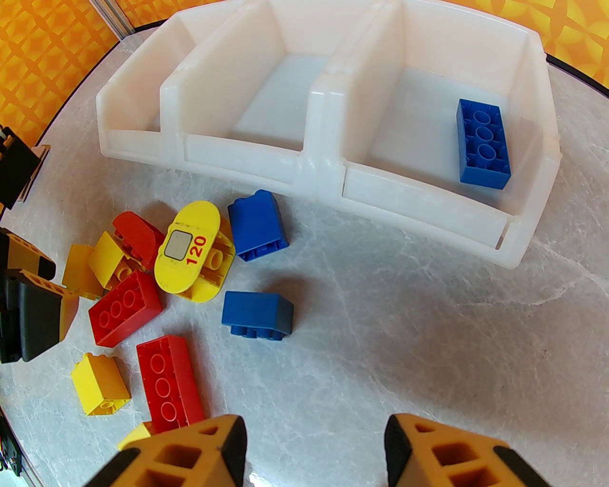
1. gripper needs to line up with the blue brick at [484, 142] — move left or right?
right
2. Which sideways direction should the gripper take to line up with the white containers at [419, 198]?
right
